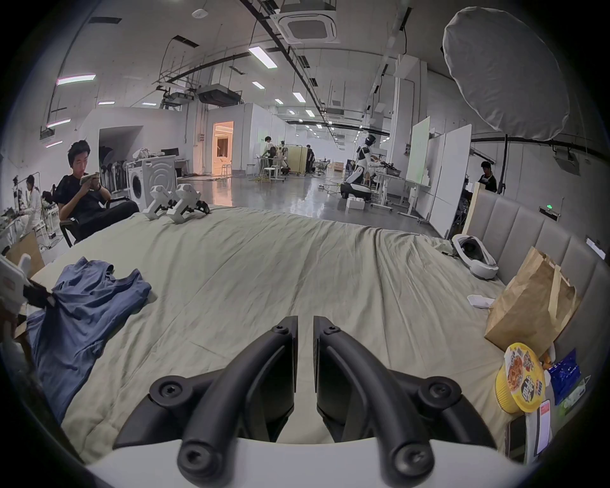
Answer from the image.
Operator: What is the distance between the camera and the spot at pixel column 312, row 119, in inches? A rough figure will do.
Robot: It's roughly 234 in from the lens.
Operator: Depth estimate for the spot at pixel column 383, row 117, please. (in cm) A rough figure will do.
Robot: Maybe 522 cm.
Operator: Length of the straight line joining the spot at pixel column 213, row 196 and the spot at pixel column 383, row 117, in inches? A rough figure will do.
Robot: Somewhere around 249 in.
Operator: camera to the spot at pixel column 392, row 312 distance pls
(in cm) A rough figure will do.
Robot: It's 37 cm away.
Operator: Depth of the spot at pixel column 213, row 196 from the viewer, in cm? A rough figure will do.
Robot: Close to 365 cm.
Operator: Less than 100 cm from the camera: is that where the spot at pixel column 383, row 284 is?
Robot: Yes.
